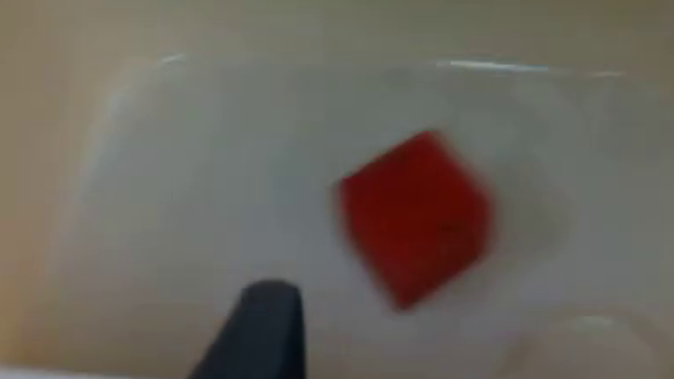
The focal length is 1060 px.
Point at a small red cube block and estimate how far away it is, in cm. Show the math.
Location: (416, 212)
Edges: (377, 158), (456, 273)
Span in the image = √((456 − 377)² + (273 − 158)²) = 140 px
Physical span ≈ 6.2 cm
Distance = focal length × physical span ÷ span in the image = 1060 × 6.2 ÷ 140 = 46.9 cm
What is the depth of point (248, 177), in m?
0.53
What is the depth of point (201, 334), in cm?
48.0
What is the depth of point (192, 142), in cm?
54.1
